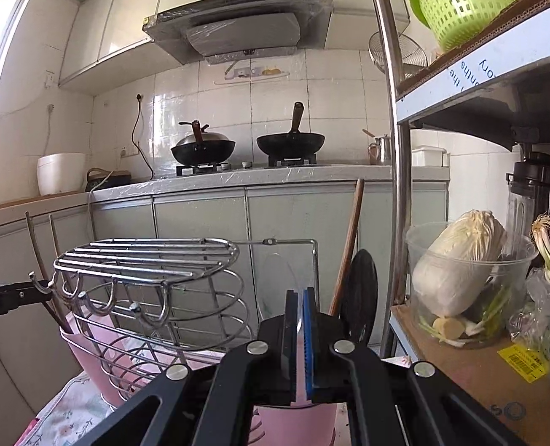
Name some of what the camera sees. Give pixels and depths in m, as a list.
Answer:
- black spoon [358, 295]: 0.107 m

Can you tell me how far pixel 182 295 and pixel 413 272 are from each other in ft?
3.103

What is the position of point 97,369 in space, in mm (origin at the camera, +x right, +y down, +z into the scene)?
(-185, 144, 186)

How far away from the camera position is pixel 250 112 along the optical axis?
1.422 metres

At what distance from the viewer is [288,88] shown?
1376 millimetres

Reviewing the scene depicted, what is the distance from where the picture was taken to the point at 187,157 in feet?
3.756

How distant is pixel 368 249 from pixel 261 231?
15.93 inches

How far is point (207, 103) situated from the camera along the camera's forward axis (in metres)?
1.433

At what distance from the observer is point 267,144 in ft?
3.652

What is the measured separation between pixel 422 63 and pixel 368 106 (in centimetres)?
101.9

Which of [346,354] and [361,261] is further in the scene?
[361,261]

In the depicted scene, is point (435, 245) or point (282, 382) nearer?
point (282, 382)

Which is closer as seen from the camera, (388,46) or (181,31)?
(388,46)

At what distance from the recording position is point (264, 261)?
3.195 feet

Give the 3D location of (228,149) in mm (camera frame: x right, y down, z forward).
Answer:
(-227, -352, 1211)

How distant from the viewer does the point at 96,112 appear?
1.496m

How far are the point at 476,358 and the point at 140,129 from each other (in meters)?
1.904

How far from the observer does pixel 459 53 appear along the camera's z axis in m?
0.180
